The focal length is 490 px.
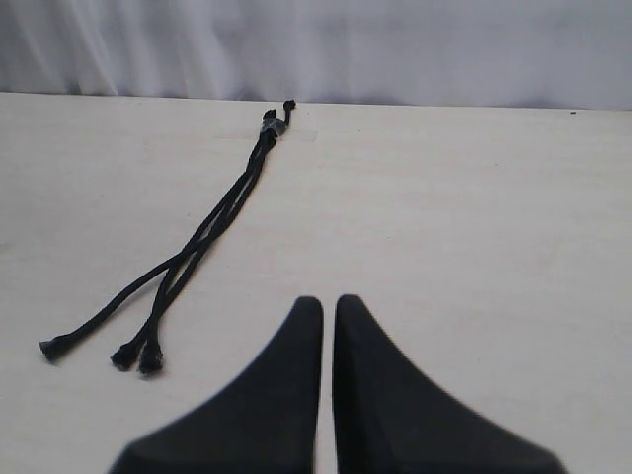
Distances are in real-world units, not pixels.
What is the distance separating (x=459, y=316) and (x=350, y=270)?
9.7cm

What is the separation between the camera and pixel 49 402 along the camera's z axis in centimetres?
32.6

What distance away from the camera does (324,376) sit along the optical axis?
330 mm

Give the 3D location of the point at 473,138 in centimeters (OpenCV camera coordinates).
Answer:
(19.2, -9.5, 59.2)

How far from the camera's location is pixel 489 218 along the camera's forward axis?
462mm

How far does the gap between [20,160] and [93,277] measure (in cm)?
28.9

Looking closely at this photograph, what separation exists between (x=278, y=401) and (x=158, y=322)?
33.4cm

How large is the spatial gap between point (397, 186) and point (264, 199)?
14.2cm

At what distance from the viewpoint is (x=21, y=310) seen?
0.40 meters

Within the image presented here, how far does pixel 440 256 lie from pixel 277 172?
21.9 centimetres

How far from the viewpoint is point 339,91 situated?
2.249ft

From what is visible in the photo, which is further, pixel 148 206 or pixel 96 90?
pixel 96 90

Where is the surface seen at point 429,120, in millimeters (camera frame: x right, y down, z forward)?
(150, -126, 640)

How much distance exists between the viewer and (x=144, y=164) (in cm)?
58.7

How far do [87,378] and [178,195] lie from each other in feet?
0.76

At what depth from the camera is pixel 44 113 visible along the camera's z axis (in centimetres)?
73.5

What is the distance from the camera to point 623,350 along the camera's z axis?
0.33m

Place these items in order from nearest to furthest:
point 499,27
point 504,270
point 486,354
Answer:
point 486,354, point 504,270, point 499,27

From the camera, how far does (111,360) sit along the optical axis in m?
0.35

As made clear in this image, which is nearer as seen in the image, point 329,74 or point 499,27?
point 499,27

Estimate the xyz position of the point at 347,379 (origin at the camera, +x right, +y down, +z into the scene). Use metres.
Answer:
(0.006, 0.030, 0.089)

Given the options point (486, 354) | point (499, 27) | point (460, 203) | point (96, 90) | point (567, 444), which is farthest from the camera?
point (96, 90)
